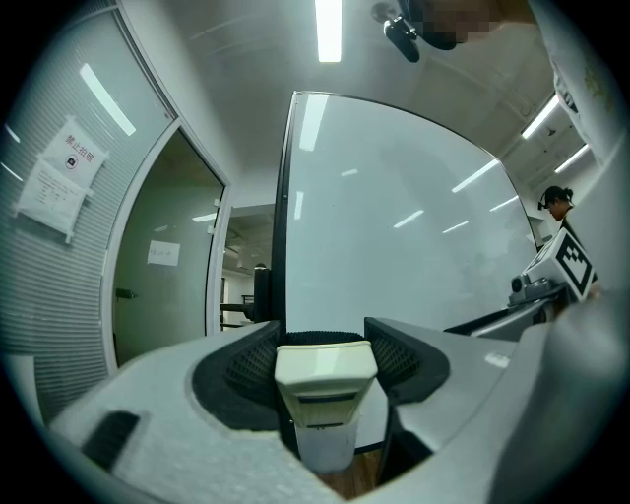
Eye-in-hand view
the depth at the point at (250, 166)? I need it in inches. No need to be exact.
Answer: Estimated at 70 in.
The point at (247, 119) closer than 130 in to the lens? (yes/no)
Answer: yes
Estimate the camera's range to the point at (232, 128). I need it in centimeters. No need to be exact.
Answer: Somewhere near 137 cm.
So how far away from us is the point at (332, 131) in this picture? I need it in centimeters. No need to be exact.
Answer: The depth is 28 cm.
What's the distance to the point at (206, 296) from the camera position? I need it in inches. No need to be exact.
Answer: 48 in or so.
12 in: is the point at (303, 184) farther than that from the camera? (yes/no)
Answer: no
